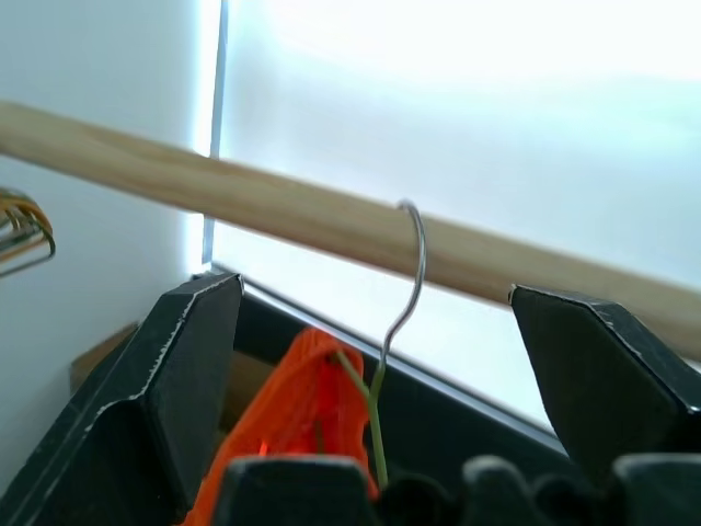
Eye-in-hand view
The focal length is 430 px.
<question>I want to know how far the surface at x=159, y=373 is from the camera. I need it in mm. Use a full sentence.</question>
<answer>From the lens, the surface at x=159, y=373 is about 62 mm away.</answer>
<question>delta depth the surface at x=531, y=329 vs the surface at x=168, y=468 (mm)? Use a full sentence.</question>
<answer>Taking the surface at x=168, y=468 as the reference, the surface at x=531, y=329 is farther away by 32 mm.</answer>
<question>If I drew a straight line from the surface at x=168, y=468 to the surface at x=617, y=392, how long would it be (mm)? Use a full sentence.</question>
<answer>The vector from the surface at x=168, y=468 to the surface at x=617, y=392 has a length of 72 mm.</answer>
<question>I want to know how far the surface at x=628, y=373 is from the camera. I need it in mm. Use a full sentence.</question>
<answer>The scene depth at the surface at x=628, y=373 is 68 mm.</answer>
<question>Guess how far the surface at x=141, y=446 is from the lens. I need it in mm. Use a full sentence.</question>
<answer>The depth of the surface at x=141, y=446 is 61 mm.</answer>
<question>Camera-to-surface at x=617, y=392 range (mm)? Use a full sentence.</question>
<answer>The depth of the surface at x=617, y=392 is 69 mm.</answer>
